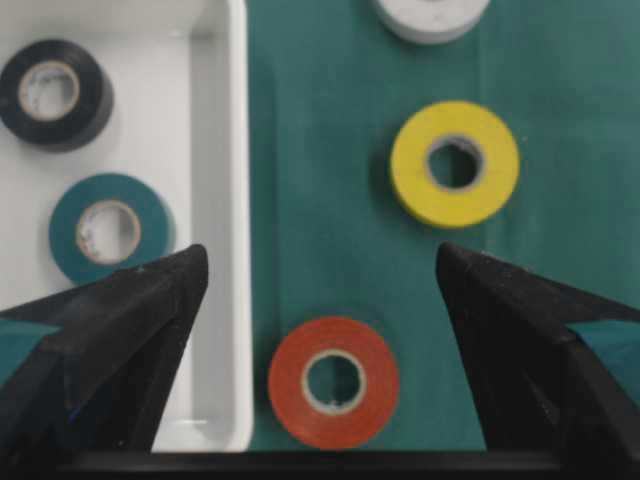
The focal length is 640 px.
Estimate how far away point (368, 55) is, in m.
0.41
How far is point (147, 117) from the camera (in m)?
0.40
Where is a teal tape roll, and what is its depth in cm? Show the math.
Location: (78, 257)
Edge pixels: (50, 244), (163, 203)
Size in pixels = √((163 - 50)² + (244 - 203)²) = 120 px
Actual size ≈ 7.1 cm
Distance = focal length × actual size / size in pixels = 640 × 7.1 / 120 = 37.9 cm
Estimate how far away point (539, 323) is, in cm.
10.4
